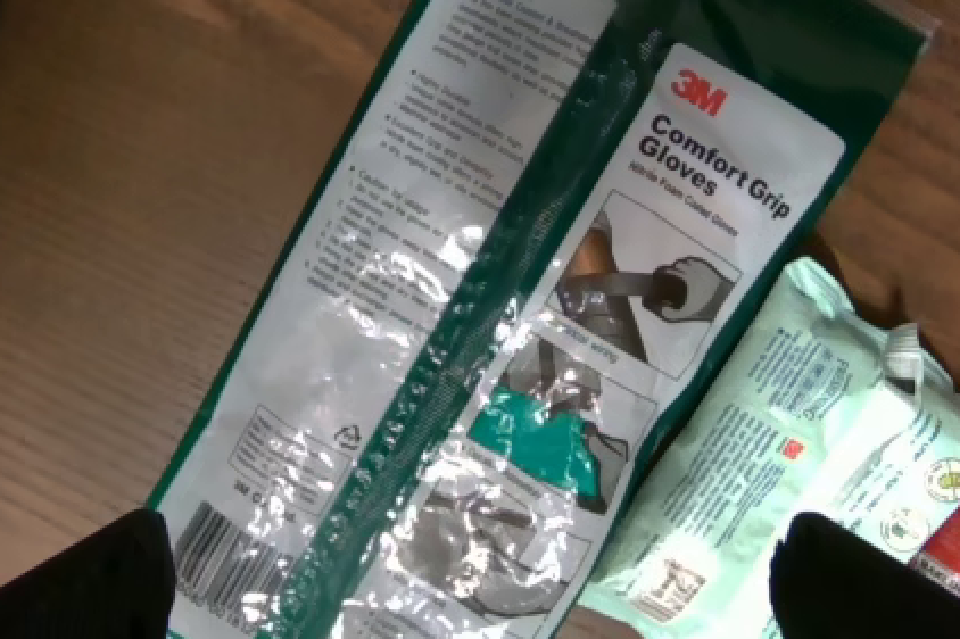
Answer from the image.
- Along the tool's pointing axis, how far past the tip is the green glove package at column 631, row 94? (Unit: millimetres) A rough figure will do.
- 144mm
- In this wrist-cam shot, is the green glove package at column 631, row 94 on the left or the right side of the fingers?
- right
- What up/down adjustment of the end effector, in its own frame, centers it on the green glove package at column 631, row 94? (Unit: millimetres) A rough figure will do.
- up: 30mm
